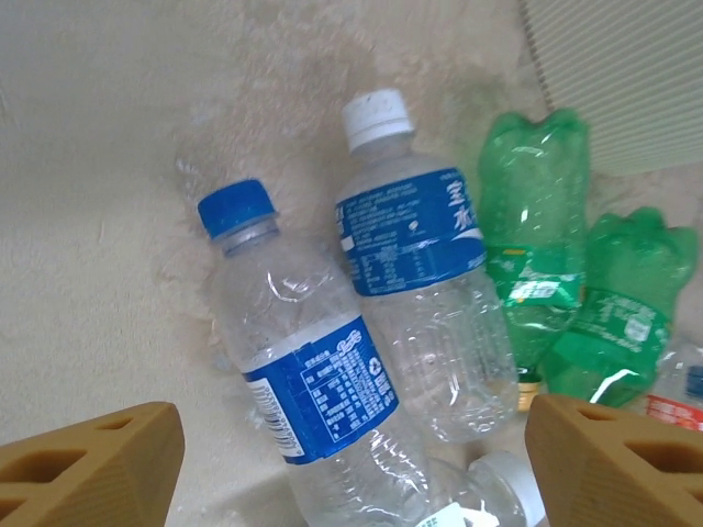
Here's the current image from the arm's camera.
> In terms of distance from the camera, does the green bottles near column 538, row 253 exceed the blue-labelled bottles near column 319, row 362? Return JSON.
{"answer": true}
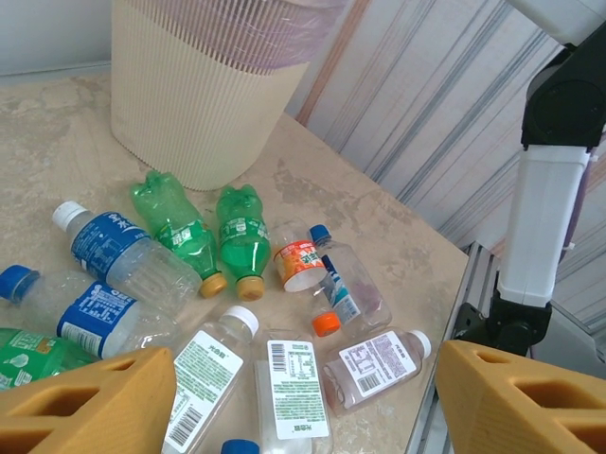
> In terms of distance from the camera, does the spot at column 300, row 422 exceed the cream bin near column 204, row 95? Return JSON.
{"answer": false}
